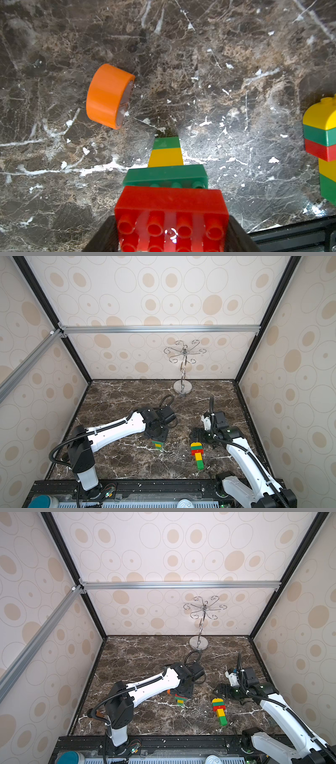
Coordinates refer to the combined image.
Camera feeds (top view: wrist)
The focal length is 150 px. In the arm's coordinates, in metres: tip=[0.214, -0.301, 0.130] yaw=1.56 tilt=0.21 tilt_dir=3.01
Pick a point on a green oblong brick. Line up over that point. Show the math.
Green oblong brick: pixel (165, 175)
Where the gripper would land: (169, 225)
Error right in the picture ~ -0.002 m
Error up in the picture ~ 0.020 m
Picture right, in the arm's axes = (cos(yaw), sin(yaw)) = (cos(1.56), sin(1.56)) = (0.011, 1.000)
Picture up, in the arm's axes = (-sin(yaw), cos(yaw)) = (-1.000, 0.011)
Move = error right * picture right + error up * picture up = -0.002 * (0.011, 1.000) + 0.020 * (-1.000, 0.011) = (-0.020, -0.002) m
Goal = tip + move = (0.214, -0.301) + (-0.020, -0.002) = (0.194, -0.303) m
Length of the move = sqrt((-0.020)**2 + (-0.002)**2) = 0.02010 m
Already lined up (within 0.02 m)? 0.02010 >= 0.02, so no
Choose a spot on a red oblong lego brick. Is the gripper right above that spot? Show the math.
Red oblong lego brick: pixel (171, 207)
Where the gripper would land: (169, 225)
Error right in the picture ~ 0.001 m
Error up in the picture ~ 0.017 m
Picture right, in the arm's axes = (cos(yaw), sin(yaw)) = (cos(1.56), sin(1.56)) = (0.011, 1.000)
Picture up, in the arm's axes = (-sin(yaw), cos(yaw)) = (-1.000, 0.011)
Move = error right * picture right + error up * picture up = 0.001 * (0.011, 1.000) + 0.017 * (-1.000, 0.011) = (-0.017, 0.001) m
Goal = tip + move = (0.214, -0.301) + (-0.017, 0.001) = (0.197, -0.300) m
Length of the move = sqrt((-0.017)**2 + 0.001**2) = 0.017 m
Lined up (within 0.02 m)? 0.017 < 0.02, so yes
